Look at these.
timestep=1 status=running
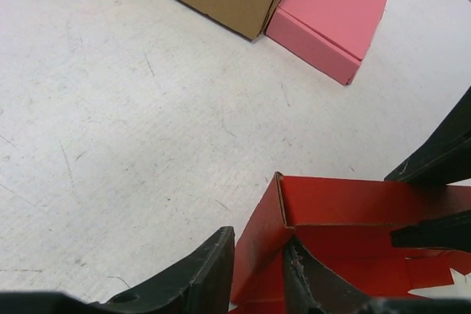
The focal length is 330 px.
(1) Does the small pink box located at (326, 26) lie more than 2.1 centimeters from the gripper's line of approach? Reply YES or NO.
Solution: YES
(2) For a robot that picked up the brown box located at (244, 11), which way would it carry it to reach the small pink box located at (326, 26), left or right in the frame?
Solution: Right
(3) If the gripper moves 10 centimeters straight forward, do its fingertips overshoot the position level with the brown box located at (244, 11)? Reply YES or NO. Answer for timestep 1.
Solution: NO
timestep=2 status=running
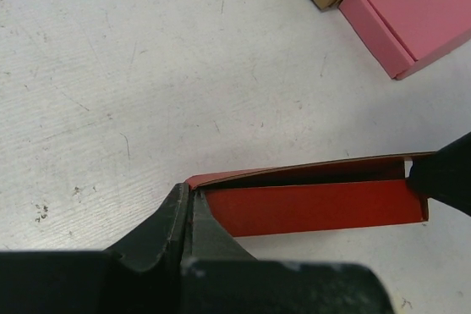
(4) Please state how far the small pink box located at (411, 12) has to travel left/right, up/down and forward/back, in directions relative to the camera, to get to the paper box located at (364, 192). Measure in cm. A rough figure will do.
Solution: Left 10 centimeters, down 14 centimeters, back 12 centimeters
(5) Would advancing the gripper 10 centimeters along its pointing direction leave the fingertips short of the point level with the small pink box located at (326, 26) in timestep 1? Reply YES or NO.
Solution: YES
